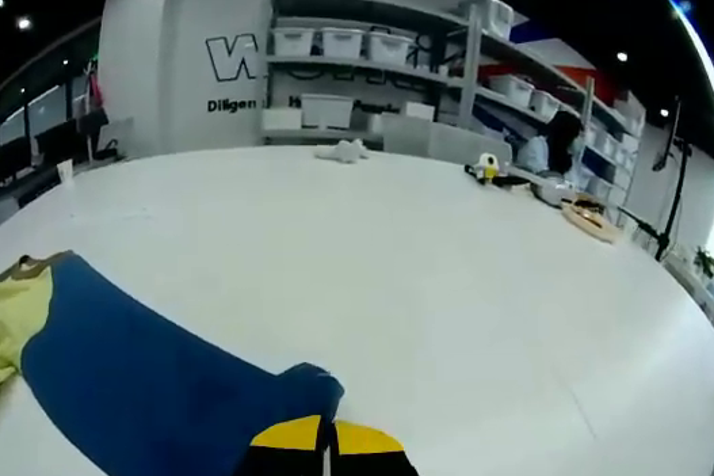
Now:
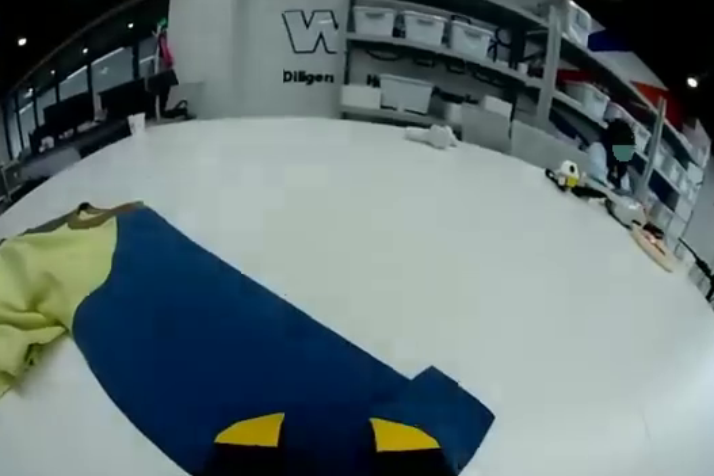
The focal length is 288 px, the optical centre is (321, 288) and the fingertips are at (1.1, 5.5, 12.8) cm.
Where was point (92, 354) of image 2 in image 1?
[40, 390]
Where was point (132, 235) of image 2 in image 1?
[64, 283]
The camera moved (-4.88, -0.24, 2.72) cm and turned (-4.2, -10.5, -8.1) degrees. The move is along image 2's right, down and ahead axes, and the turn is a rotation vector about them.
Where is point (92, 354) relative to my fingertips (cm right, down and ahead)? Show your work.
Same point in image 1: (40, 390)
Lens distortion: too large to triangulate
Estimated depth: about 14.6 cm
Right of the camera: about -15.6 cm
Down from the camera: about 4.5 cm
From the fingertips = (right, down, depth) - fingertips = (-15.6, 4.5, 14.6) - (1.1, 5.5, 12.8) = (-16.7, -1.0, 1.8) cm
Would closing now pinch that exact spot? no
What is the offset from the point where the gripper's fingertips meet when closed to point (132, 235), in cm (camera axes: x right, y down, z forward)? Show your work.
Same point in image 1: (64, 283)
Lens distortion: too large to triangulate
Estimated depth: about 24.9 cm
Right of the camera: about -19.8 cm
Down from the camera: about -5.6 cm
From the fingertips = (right, down, depth) - fingertips = (-19.8, -5.6, 24.9) - (1.1, 5.5, 12.8) = (-20.9, -11.1, 12.1) cm
Would closing now pinch that exact spot? no
